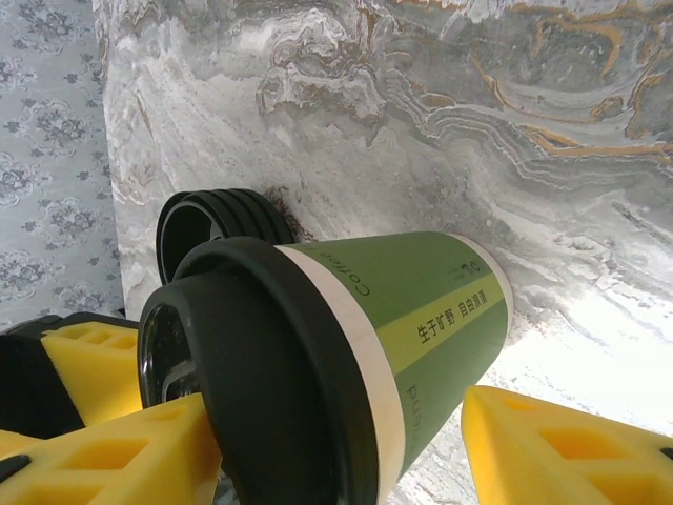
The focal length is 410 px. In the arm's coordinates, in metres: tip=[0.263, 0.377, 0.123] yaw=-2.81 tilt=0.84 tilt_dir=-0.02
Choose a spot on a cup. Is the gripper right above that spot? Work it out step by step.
Cup: at (421, 305)
Spot straight below the gripper: (443, 353)
Error right in the image ≈ -0.001 m
Error up in the image ≈ 0.017 m
Image right, in the arm's axes = (cos(yaw), sin(yaw)) = (cos(-2.81), sin(-2.81)) = (-0.946, -0.326)
Image up, in the arm's axes = (-sin(yaw), cos(yaw)) = (0.326, -0.946)
Move = error right · image right + error up · image up = -0.001 · (-0.946, -0.326) + 0.017 · (0.326, -0.946) = (0.006, -0.016) m
New position = tip + move = (0.263, 0.377) + (0.006, -0.016) = (0.269, 0.361) m
Distance to move = √(0.006² + (-0.016)²) = 0.017 m
Lined up (within 0.02 m)? 0.017 < 0.02, so yes
